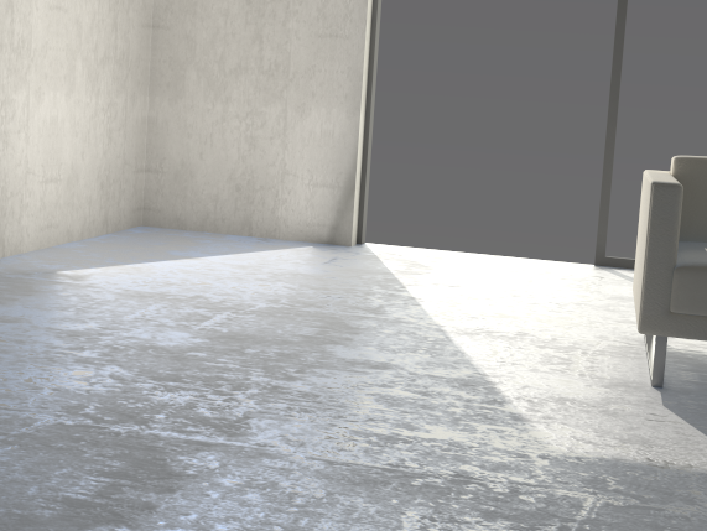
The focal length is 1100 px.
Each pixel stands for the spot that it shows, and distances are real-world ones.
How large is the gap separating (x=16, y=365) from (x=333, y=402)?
868 mm

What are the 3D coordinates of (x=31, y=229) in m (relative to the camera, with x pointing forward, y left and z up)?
(4.89, 1.44, 0.16)

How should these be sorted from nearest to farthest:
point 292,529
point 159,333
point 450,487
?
point 292,529, point 450,487, point 159,333

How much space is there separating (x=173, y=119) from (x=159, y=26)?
0.51 metres

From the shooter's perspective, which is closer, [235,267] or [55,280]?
[55,280]

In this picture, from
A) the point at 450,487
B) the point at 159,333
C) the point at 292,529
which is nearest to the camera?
the point at 292,529

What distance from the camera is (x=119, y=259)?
486 centimetres

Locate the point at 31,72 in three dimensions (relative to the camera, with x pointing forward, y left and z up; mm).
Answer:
(4735, 1408, 844)

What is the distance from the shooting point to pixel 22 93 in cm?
468

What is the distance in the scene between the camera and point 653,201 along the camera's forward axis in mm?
3131

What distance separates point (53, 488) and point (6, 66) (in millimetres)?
2884

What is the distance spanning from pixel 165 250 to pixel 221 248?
32 cm

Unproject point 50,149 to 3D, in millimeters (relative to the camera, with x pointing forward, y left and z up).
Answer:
(4971, 1387, 532)

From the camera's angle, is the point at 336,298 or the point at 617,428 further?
the point at 336,298

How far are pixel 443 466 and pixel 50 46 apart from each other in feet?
10.7

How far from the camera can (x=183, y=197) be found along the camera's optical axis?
599 cm

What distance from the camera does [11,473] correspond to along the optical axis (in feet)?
7.06

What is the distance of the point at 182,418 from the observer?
8.47ft

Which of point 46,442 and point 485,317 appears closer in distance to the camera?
point 46,442

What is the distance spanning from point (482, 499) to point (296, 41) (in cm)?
393

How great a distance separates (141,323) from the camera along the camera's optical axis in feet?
11.7

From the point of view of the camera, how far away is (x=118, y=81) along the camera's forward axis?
5577 mm

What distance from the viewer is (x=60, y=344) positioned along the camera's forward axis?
3215 mm
